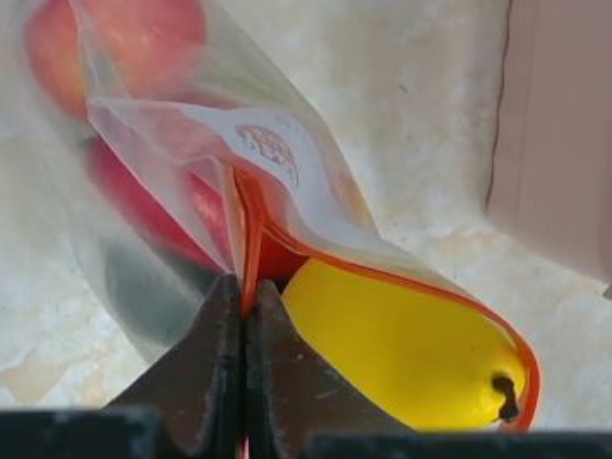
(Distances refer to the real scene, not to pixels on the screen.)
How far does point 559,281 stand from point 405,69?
7.74 inches

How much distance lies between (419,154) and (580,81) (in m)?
0.100

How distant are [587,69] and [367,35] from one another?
0.123 m

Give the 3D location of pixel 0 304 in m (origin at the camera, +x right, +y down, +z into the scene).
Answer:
(-0.166, 0.041, 0.351)

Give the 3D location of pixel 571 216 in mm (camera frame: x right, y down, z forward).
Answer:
(150, -8, 394)

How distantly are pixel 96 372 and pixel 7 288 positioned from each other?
2.79 inches

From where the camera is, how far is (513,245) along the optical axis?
1.552 feet

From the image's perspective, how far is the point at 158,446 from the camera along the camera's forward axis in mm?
38

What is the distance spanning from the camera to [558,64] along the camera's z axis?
40.4 centimetres

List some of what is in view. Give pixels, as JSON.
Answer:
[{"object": "yellow fruit", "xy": [396, 339]}, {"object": "red-orange zipper", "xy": [408, 281]}, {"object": "clear zip-top bag", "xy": [203, 125]}]

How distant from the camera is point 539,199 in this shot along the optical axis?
42.6cm

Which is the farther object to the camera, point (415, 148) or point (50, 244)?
point (415, 148)

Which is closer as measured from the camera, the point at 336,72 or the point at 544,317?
the point at 336,72

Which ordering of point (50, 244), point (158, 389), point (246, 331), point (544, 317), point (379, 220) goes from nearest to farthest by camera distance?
point (158, 389) → point (246, 331) → point (50, 244) → point (379, 220) → point (544, 317)

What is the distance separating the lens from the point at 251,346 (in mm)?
106

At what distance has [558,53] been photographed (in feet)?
1.324

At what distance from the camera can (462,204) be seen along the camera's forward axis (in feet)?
1.478

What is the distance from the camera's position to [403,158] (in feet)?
1.402
